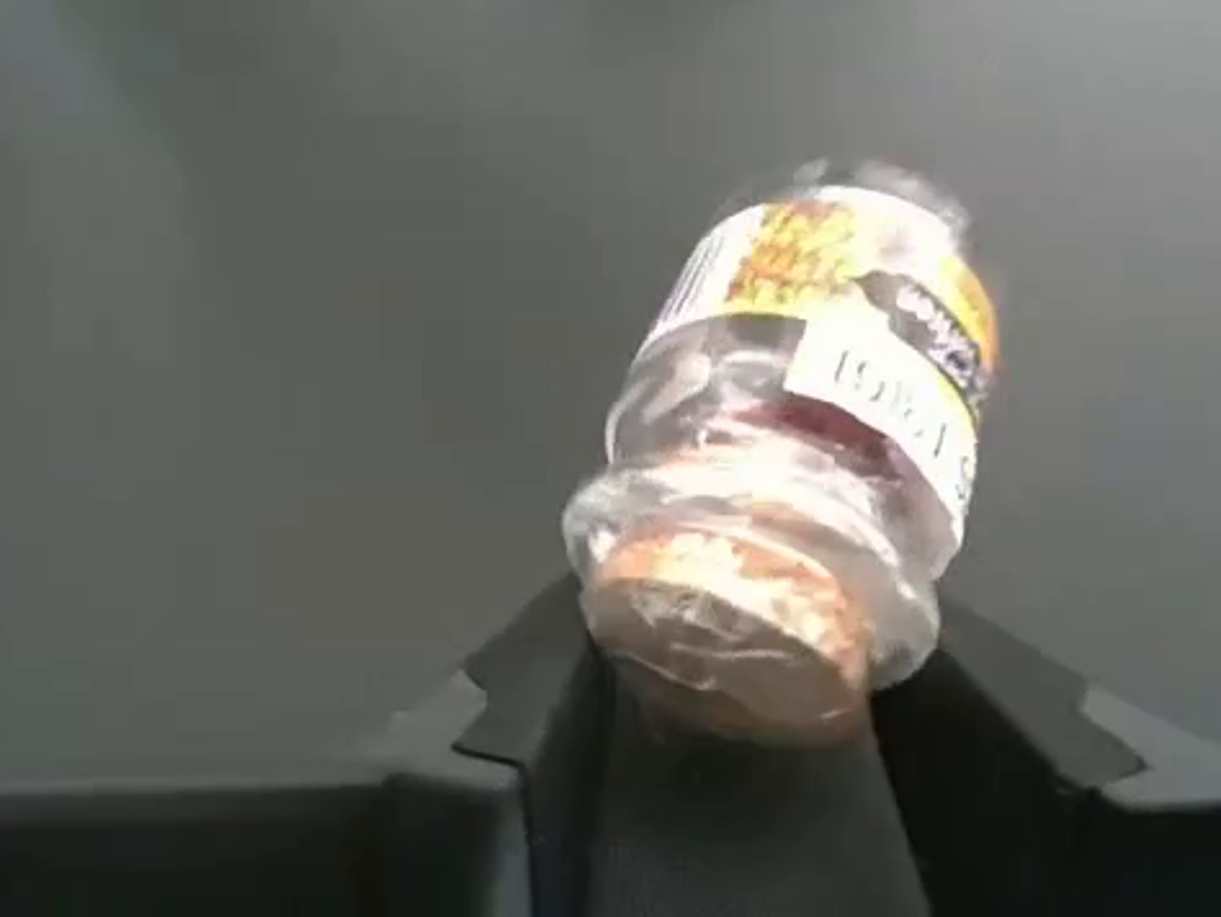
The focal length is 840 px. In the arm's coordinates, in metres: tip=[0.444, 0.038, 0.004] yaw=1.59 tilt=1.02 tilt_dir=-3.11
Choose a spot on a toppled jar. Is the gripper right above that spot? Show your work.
Toppled jar: at (786, 454)
Spot straight below the gripper: (753, 597)
Gap right in the picture ≈ 0.002 m
Gap up in the picture ≈ 0.000 m
Picture right, in the arm's axes = (cos(yaw), sin(yaw)) = (cos(1.59), sin(1.59)) = (-0.019, 1.000)
Picture up, in the arm's axes = (-sin(yaw), cos(yaw)) = (-1.000, -0.019)
Move = gap right × picture right + gap up × picture up = 0.002 × (-0.019, 1.000) + 0.000 × (-1.000, -0.019) = (0.000, 0.002) m
Target = tip + move = (0.444, 0.038) + (0.000, 0.002) = (0.444, 0.040) m
Length of the move = √(0.000² + 0.002²) = 0.002 m
Lined up (within 0.02 m)? 0.002 < 0.02, so yes
